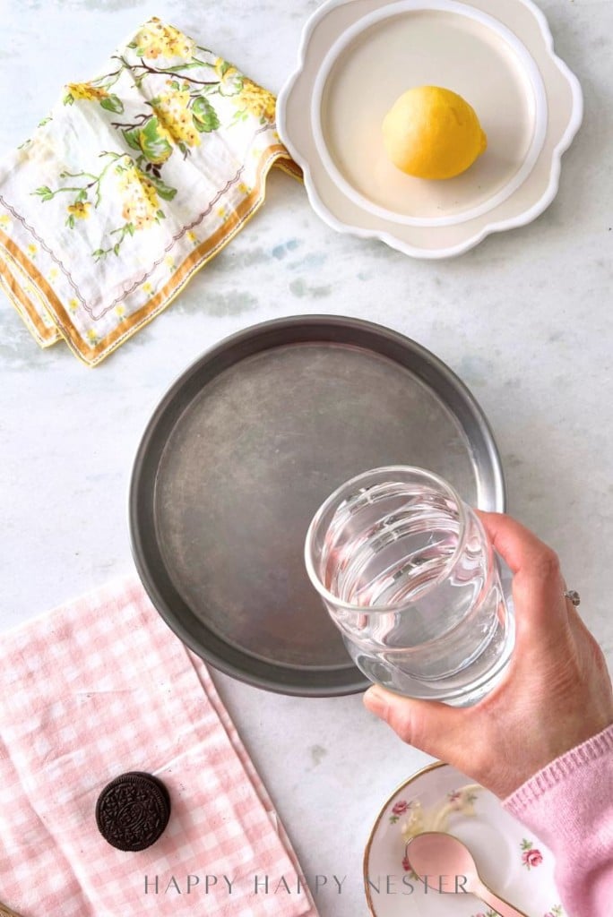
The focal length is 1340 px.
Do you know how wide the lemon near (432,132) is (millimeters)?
It's about 57 millimeters across.

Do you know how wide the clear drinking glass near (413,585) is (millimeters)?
It's about 82 millimeters across.

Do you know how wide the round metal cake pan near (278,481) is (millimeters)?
It's about 201 millimeters across.

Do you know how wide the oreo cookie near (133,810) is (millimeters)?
It's about 44 millimeters across.

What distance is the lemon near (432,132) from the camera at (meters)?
0.706 meters.

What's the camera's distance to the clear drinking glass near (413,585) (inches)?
That's 26.0 inches.

